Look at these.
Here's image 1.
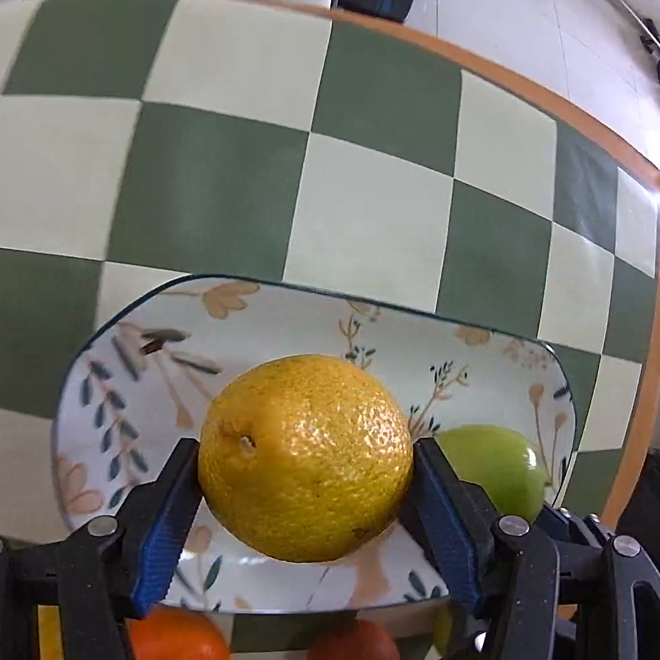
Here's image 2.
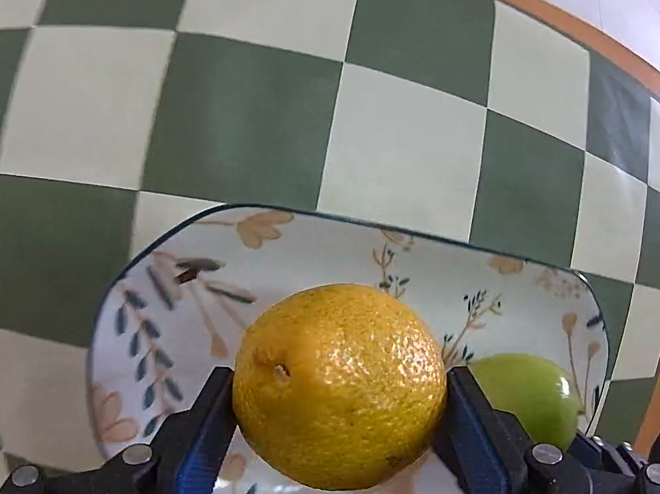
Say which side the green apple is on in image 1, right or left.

Right

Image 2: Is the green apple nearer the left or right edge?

Right

